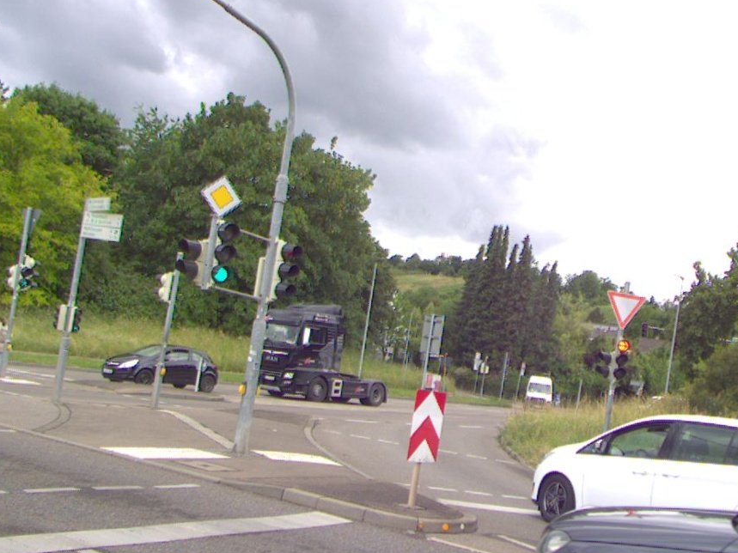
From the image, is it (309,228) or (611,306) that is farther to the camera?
(309,228)

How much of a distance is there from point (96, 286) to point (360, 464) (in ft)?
143

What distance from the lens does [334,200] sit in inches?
2457

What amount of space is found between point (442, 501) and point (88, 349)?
37.1 meters

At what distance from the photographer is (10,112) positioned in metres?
52.0

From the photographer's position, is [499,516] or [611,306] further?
[611,306]

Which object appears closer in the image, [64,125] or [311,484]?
[311,484]

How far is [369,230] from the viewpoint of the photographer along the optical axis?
75501 mm

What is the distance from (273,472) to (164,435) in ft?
11.5

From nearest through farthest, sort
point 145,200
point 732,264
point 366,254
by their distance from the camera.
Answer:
point 732,264 → point 145,200 → point 366,254

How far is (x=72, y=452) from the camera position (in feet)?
36.2

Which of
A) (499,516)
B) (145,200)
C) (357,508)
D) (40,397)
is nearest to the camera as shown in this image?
(357,508)

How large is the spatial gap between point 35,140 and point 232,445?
43.6m

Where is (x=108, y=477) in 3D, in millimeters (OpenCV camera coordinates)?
(-2797, 2112, 9461)

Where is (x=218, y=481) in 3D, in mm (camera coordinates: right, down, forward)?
(-1705, 2275, 9850)

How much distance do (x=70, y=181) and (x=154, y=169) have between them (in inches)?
385

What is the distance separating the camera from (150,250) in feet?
189

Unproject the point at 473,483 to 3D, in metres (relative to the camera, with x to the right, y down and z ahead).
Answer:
(1.79, 3.40, 14.13)

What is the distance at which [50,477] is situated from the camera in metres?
8.92

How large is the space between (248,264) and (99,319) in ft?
32.5

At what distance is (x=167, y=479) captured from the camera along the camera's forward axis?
9.73 meters

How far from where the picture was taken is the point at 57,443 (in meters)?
11.7

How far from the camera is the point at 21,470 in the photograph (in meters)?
9.14
